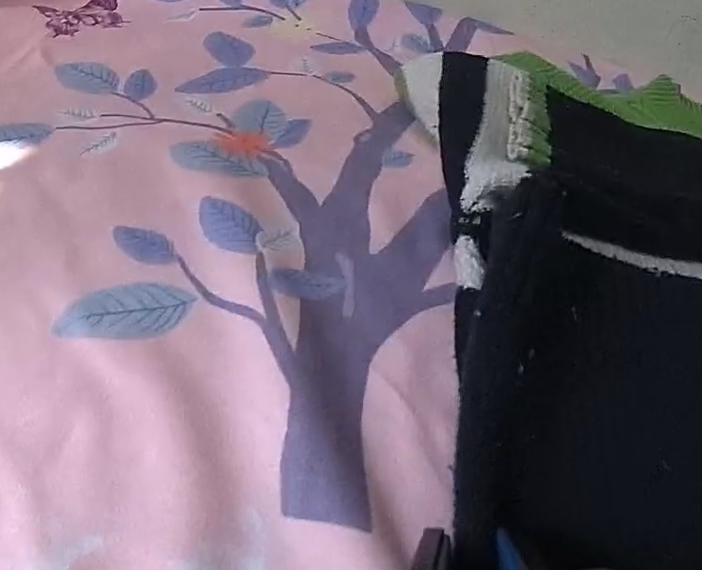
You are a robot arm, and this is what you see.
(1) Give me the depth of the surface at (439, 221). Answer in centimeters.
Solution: 27.4 cm.
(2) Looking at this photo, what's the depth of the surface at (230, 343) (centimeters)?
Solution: 21.2 cm.
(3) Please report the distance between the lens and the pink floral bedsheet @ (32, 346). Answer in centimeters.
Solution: 20.3 cm.
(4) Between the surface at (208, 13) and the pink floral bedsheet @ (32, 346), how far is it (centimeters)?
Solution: 28.9 cm.
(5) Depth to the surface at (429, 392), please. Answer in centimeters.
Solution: 20.7 cm.
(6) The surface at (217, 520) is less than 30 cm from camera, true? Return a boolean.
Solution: True
